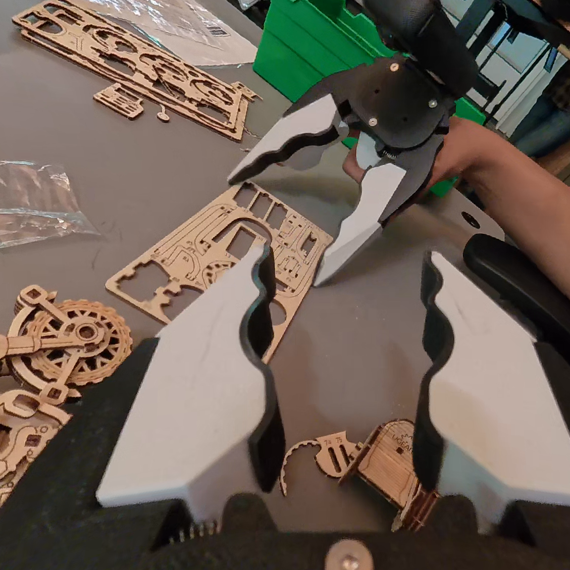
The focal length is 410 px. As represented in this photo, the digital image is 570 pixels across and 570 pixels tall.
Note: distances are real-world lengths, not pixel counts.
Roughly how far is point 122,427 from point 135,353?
0.02 meters

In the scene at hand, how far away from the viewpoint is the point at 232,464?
2.70 inches

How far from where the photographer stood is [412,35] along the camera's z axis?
199 millimetres

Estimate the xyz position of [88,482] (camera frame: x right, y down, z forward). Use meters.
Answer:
(-0.029, 0.031, 0.069)

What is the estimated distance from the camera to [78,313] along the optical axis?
16.9 centimetres

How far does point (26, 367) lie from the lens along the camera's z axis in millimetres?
152

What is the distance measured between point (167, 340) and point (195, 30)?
52.7 cm

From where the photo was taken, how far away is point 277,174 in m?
0.38

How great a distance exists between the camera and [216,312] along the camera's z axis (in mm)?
104

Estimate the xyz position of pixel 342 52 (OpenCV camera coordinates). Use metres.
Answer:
(0.068, -0.258, 0.448)

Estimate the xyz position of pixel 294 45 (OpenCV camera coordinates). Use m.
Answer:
(0.016, -0.275, 0.475)

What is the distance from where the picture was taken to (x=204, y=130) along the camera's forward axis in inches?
14.60

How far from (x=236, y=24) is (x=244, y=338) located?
0.64m

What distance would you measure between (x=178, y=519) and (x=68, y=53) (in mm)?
383

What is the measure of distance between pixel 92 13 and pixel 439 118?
1.101ft

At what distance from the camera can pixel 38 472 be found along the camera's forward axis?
0.07m

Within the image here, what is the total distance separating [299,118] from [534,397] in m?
0.28

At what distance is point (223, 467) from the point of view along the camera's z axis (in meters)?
0.07
